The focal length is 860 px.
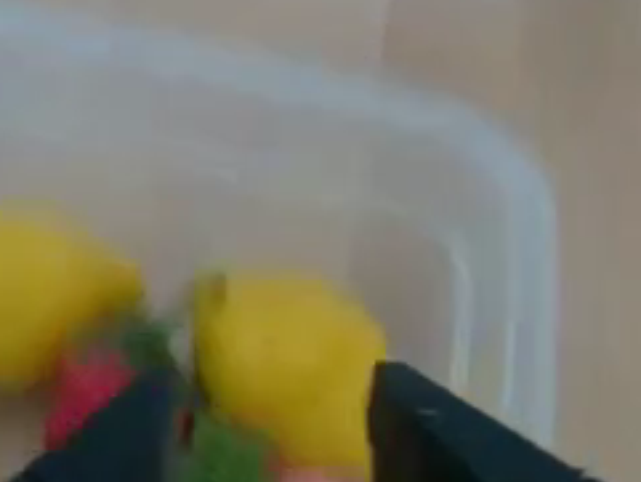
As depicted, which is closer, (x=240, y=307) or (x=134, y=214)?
(x=240, y=307)

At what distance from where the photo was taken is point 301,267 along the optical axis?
0.244 metres

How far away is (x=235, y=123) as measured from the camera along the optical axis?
268 millimetres

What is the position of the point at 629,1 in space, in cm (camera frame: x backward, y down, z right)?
(-32.2, -8.4, 10.7)

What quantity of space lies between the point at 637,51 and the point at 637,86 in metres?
0.016

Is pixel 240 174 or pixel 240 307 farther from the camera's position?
pixel 240 174

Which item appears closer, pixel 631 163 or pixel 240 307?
pixel 240 307

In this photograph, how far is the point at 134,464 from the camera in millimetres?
75

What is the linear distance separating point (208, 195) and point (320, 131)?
1.69 inches

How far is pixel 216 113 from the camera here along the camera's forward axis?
26.9cm

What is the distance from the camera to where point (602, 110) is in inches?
11.48

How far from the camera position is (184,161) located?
10.13 inches

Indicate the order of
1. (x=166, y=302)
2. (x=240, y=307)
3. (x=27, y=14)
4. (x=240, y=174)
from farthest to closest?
(x=27, y=14) > (x=240, y=174) > (x=166, y=302) > (x=240, y=307)

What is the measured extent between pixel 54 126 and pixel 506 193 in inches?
5.46

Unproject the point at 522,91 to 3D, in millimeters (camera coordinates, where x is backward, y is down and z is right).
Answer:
(-291, -48, 64)

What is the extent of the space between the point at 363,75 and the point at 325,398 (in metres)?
0.133

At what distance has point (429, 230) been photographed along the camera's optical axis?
257mm

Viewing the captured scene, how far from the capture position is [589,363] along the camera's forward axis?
24.1 cm

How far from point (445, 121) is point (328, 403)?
12.4cm

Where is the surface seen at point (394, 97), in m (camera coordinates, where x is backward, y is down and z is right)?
(-0.283, -0.046, 0.023)

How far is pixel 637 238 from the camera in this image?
0.871ft

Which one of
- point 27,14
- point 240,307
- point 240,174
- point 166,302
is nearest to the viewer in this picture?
point 240,307
